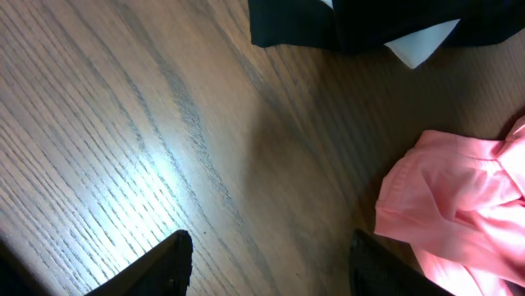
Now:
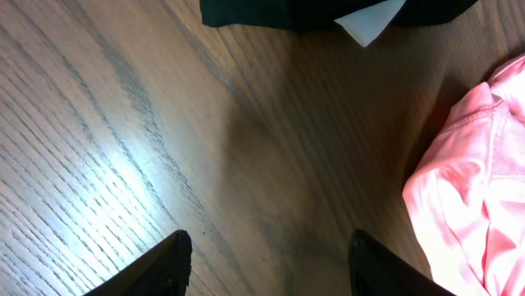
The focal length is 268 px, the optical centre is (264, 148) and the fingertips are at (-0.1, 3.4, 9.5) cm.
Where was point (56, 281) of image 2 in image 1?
[103, 279]
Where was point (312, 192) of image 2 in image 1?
[349, 208]
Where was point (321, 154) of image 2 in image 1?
[360, 171]
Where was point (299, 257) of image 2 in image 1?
[333, 275]
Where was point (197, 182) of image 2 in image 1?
[237, 193]
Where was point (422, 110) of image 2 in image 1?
[467, 129]
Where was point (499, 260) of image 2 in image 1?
out of view
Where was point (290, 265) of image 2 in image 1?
[324, 282]
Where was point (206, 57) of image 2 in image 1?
[252, 75]
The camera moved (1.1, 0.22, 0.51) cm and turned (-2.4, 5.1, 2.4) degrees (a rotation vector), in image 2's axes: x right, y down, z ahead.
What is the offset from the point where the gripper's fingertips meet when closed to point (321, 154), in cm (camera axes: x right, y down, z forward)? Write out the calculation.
Same point in image 1: (360, 171)
Lens distortion: small
Without the rotation = (360, 171) rotated by (2.4, -5.1, -2.4) degrees = (334, 156)
Parallax in x = 334 - 321 = 13 px
Pixels from centre = 334 - 264 = 70 px
Depth = (focal length * move right - pixels from centre * move ahead) / parallax = (268 * 1.1 - 70 * 0.51) / 13 = (294.8 - 35.7) / 13 = 259.1 / 13 = 19.9 cm
Right of the camera = (x - centre x) * depth / focal length = (321 - 264) * 19.9 / 268 = 4.2 cm
Down from the camera = (y - centre y) * depth / focal length = (154 - 148) * 19.9 / 268 = 0.4 cm
From the fingertips = (right, down, depth) - fingertips = (4.2, 0.4, 19.9) - (-0.1, 3.4, 9.5) = (4.3, -3.0, 10.4) cm
If I closed now, would that point be between the fingertips? no
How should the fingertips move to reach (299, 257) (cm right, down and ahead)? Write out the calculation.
Same point in image 1: (333, 275)
Lens distortion: small
Without the rotation = (333, 275) rotated by (2.4, -5.1, -2.4) degrees = (312, 257)
Parallax in x = 312 - 299 = 13 px
Pixels from centre = 312 - 264 = 48 px
Depth = (focal length * move right - pixels from centre * move ahead) / parallax = (268 * 1.1 - 48 * 0.51) / 13 = (294.8 - 24.48) / 13 = 270.32 / 13 = 20.8 cm
Right of the camera = (x - centre x) * depth / focal length = (299 - 264) * 20.8 / 268 = 2.7 cm
Down from the camera = (y - centre y) * depth / focal length = (257 - 148) * 20.8 / 268 = 8.5 cm
From the fingertips = (right, down, depth) - fingertips = (2.7, 8.5, 20.8) - (-0.1, 3.4, 9.5) = (2.8, 5.1, 11.3) cm
If I closed now, would that point be between the fingertips? no
